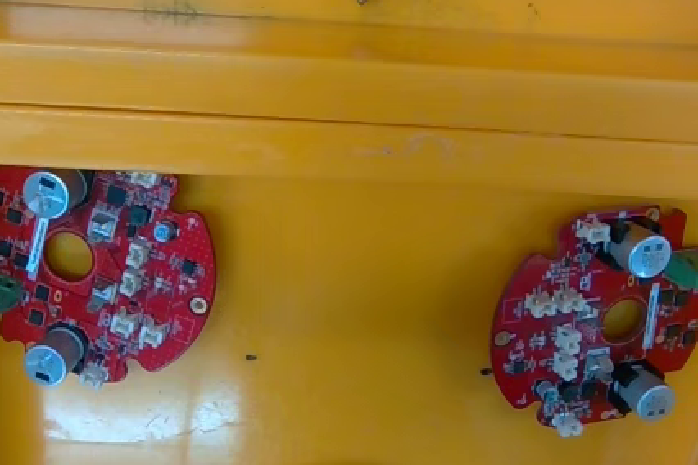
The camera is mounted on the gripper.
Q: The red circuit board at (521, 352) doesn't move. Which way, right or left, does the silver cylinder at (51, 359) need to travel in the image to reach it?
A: Right
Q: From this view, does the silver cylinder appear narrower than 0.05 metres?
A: Yep
